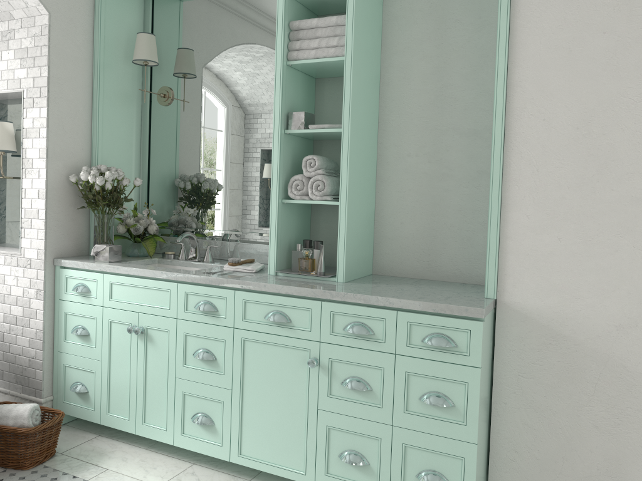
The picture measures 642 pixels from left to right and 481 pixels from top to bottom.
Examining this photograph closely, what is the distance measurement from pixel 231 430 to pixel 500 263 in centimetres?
174

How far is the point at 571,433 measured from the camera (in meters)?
2.63

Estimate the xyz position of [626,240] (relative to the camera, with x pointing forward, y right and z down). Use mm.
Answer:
(2515, 1381, 107)

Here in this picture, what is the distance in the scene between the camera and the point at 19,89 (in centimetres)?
374

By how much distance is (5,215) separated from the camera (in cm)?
410

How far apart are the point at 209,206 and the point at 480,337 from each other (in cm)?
226

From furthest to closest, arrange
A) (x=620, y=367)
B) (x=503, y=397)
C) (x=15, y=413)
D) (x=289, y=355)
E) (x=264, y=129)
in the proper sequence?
(x=264, y=129) → (x=15, y=413) → (x=289, y=355) → (x=503, y=397) → (x=620, y=367)

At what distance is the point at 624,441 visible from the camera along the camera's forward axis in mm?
2533

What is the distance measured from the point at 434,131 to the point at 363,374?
1481 millimetres

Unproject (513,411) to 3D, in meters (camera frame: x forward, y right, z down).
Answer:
(2.74, 0.95, 0.96)

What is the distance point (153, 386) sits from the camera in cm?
337

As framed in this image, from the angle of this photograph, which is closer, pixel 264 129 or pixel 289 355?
pixel 289 355

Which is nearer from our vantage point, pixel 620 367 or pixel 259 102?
pixel 620 367

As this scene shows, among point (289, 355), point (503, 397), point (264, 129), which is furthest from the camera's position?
point (264, 129)

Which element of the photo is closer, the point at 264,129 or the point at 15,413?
the point at 15,413

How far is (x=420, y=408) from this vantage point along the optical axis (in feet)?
8.66

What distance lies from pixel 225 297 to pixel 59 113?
5.78ft

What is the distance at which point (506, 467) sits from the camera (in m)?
2.76

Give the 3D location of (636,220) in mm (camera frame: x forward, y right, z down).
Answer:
(2497, 1416, 16)

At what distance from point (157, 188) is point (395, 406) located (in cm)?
252

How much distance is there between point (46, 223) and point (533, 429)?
316 centimetres

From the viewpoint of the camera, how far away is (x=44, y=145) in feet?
11.9

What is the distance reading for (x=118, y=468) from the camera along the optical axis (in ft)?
10.6
